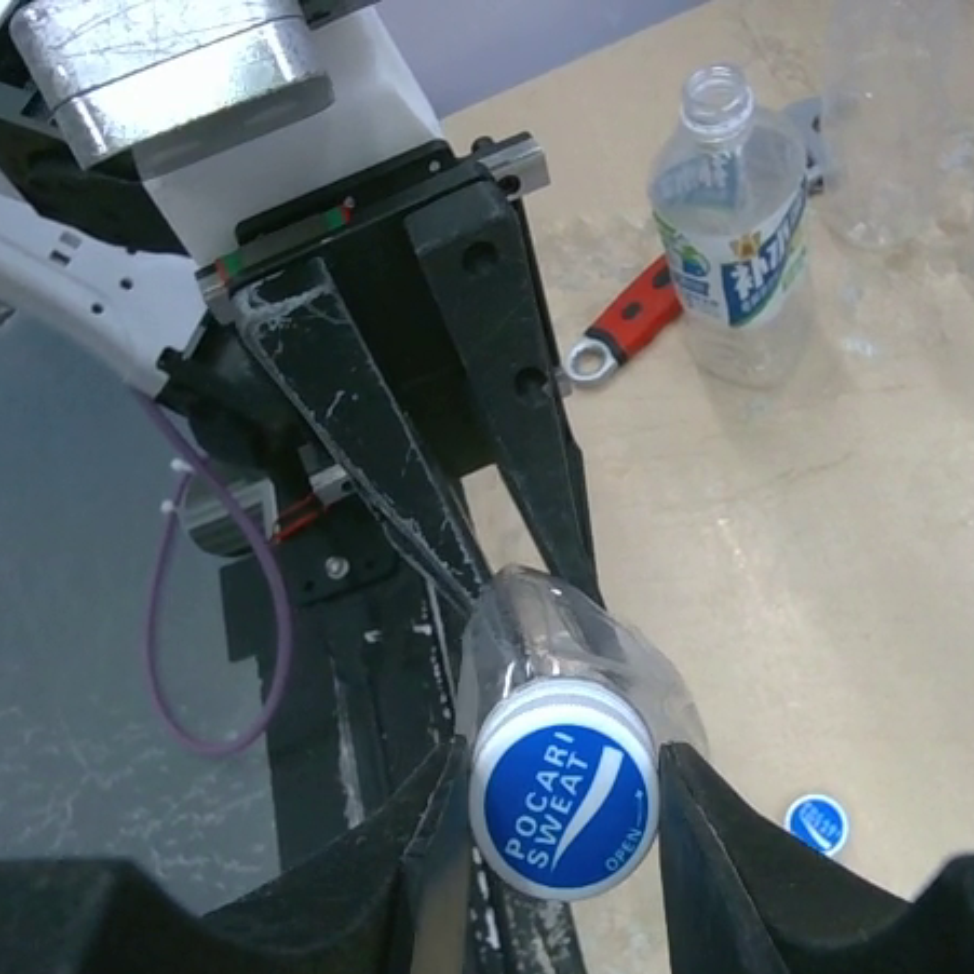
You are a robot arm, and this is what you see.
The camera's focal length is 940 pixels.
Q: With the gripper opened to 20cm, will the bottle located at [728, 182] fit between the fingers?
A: yes
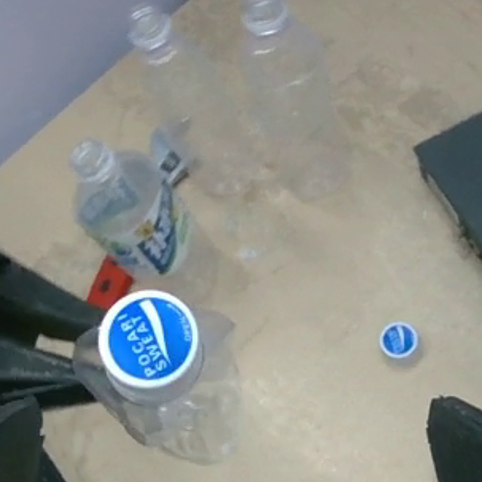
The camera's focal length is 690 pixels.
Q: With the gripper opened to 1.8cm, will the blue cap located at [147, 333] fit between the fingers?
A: no
